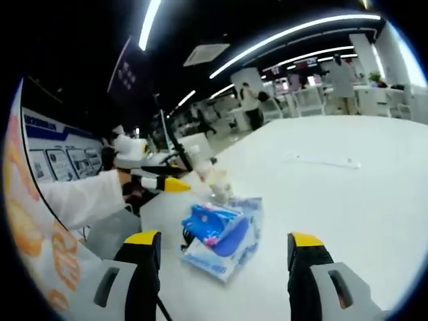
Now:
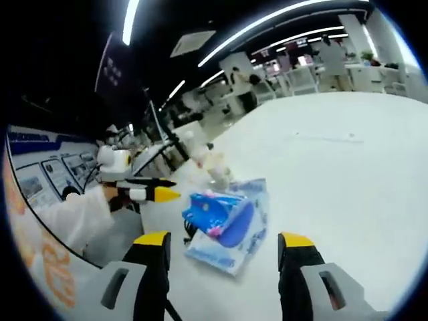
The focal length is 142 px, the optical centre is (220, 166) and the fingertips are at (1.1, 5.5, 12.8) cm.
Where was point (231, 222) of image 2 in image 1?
[226, 234]
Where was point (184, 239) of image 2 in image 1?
[181, 245]
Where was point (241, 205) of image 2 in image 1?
[236, 220]
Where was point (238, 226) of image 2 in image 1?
[232, 238]
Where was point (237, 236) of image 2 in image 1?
[231, 247]
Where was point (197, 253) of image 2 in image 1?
[192, 259]
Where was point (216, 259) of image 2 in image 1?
[209, 266]
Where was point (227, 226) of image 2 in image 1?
[222, 237]
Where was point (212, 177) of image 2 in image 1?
[213, 191]
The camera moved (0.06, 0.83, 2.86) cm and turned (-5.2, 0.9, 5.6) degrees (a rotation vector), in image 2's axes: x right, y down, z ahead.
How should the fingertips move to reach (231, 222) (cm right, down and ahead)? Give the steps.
Match in image 1: (226, 234)
Lens distortion: small
With the camera's turn undone = (226, 234) rotated by (5.2, -0.9, -5.6) degrees = (229, 218)
Parallax in y = 218 - 222 = -4 px, too small to triangulate
Depth by eye ~ 24.6 cm
Right of the camera ~ 1.9 cm
Down from the camera ~ 10.4 cm
Offset = (right, down, depth) - fingertips = (1.9, 10.4, 24.6) - (1.1, 5.5, 12.8) = (0.8, 4.9, 11.8) cm
Between the fingers? no
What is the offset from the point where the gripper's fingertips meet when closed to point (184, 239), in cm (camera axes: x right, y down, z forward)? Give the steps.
Match in image 1: (181, 245)
Lens distortion: too large to triangulate
Depth by eye ~ 28.3 cm
Right of the camera ~ -8.3 cm
Down from the camera ~ 16.5 cm
Offset = (right, down, depth) - fingertips = (-8.3, 16.5, 28.3) - (1.1, 5.5, 12.8) = (-9.4, 11.0, 15.5) cm
Between the fingers? no
